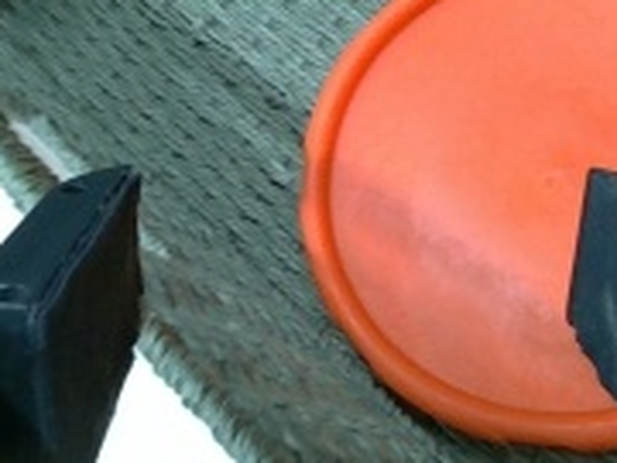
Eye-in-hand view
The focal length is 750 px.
is there a disc here
True or false? -> true
Guess how far the point at x=536, y=190 is from the lens. (in centimetres) -> 22 centimeters
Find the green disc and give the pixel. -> no green disc in this image
